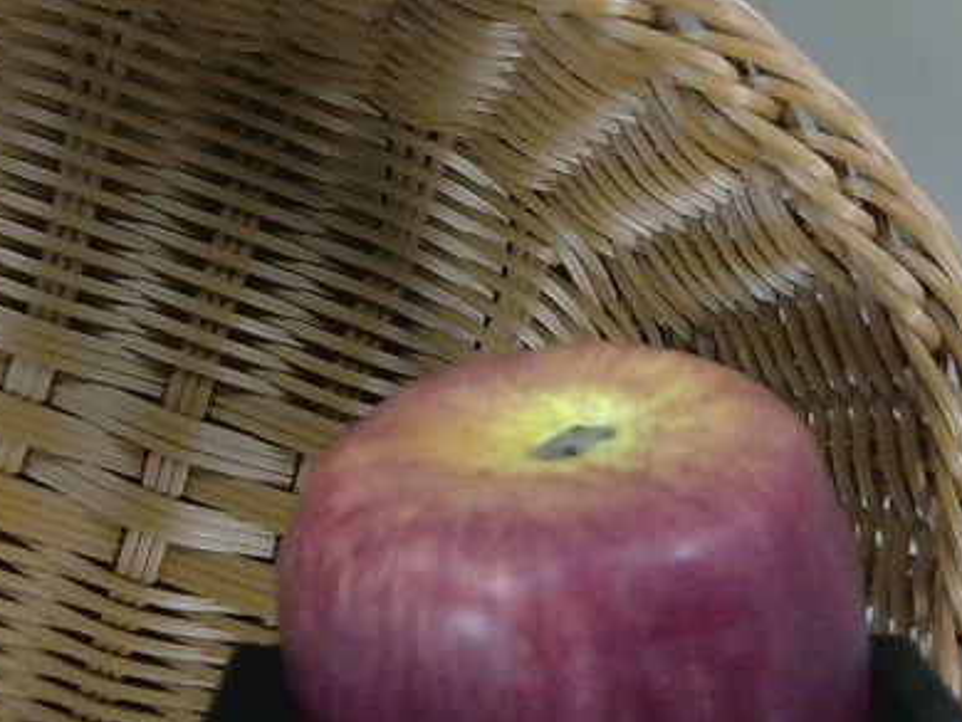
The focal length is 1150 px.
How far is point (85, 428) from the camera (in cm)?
23.2
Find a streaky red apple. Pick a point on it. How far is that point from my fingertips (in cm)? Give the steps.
Where the fingertips would meet: pixel (567, 688), depth ≈ 16.0 cm
Streaky red apple: pixel (572, 631), depth ≈ 12.4 cm
Ahead = object depth - fingertip depth = 12.4 - 16.0 = -3.6 cm
Right of the fingertips ≈ -0.2 cm
Down from the fingertips ≈ -1.9 cm
Total distance = √(ahead² + right² + down²) = √((-3.6)² + (-0.2)² + (-1.9)²) = 4.1 cm
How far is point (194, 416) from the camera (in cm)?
23.4
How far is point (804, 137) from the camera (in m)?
0.188
